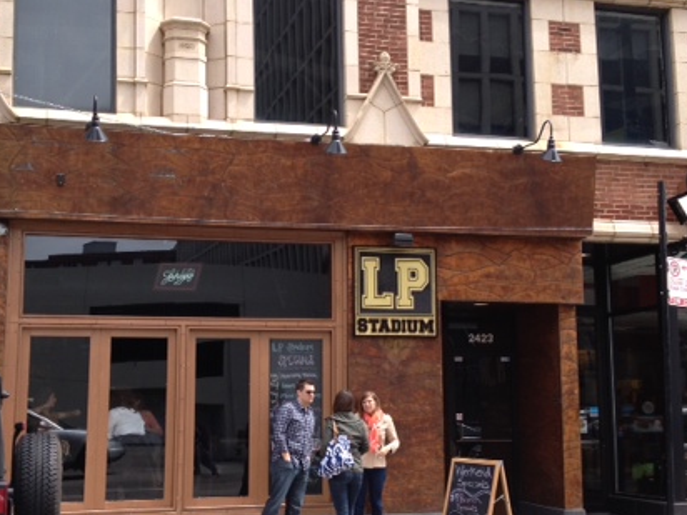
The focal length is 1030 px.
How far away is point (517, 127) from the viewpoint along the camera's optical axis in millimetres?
13152

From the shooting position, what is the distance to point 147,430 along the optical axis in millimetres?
11105

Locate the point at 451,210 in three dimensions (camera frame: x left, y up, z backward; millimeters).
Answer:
(-1248, 543, -12147)

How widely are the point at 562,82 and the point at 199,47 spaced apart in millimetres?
4674

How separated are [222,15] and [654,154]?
5699mm

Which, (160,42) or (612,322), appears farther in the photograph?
(612,322)

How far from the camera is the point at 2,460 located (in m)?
6.38

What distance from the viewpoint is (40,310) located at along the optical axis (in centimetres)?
1083

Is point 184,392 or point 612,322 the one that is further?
point 612,322

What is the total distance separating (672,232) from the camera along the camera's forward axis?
13.3 m

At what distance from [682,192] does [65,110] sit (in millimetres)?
7696

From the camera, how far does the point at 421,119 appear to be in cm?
1260

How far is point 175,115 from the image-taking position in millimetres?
11551

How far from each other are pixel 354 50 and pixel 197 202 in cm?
274

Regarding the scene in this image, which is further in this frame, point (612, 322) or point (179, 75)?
point (612, 322)

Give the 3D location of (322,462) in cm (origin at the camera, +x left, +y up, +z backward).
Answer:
(21, -206, -1031)

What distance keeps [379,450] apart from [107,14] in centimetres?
584

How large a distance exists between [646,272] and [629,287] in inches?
14.1

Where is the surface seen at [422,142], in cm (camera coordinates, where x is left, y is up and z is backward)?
(-92, 135, -1220)

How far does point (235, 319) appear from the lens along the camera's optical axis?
11.5 meters

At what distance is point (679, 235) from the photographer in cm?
1330
